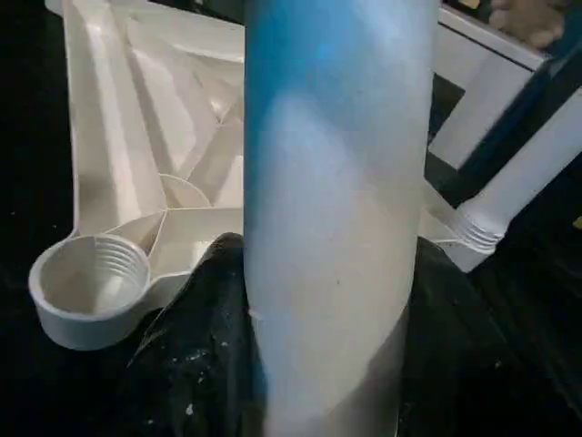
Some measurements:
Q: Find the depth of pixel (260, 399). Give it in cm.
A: ~8.9 cm
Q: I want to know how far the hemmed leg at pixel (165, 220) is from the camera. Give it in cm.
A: not found
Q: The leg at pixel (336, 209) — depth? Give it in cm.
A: ~7.6 cm
